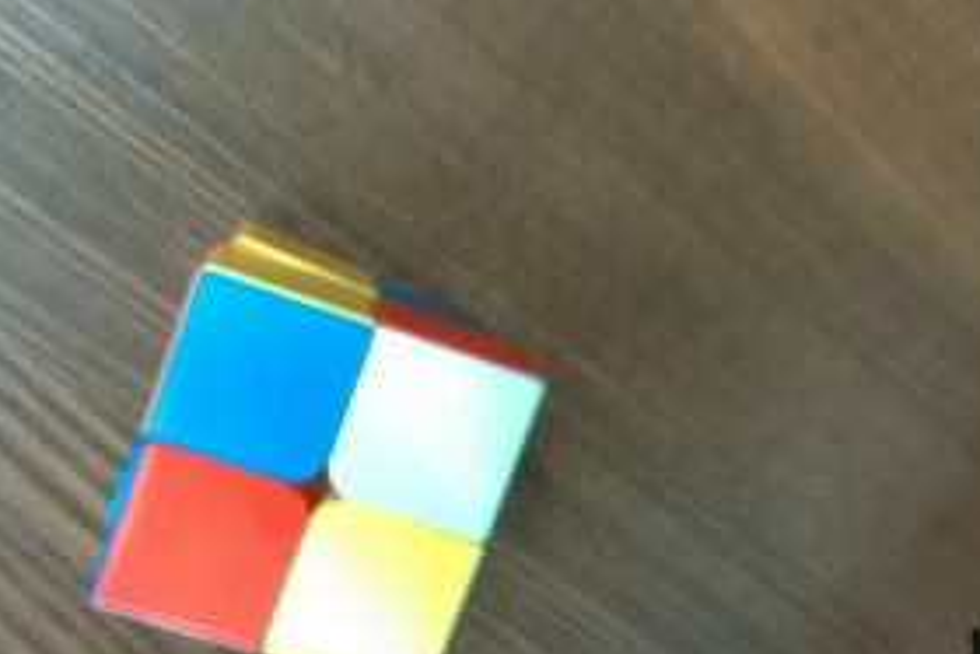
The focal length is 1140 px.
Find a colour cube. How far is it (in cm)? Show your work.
Position in the image: (316, 480)
Edges: (151, 406), (490, 530)
Apparent size = √((490 − 151)² + (530 − 406)²) = 361 px
Physical size ≈ 5.0 cm
Depth = focal length × physical size ÷ apparent size = 1140 × 5.0 ÷ 361 = 15.8 cm
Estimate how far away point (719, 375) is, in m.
0.209
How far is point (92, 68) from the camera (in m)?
0.191
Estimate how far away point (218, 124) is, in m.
0.195
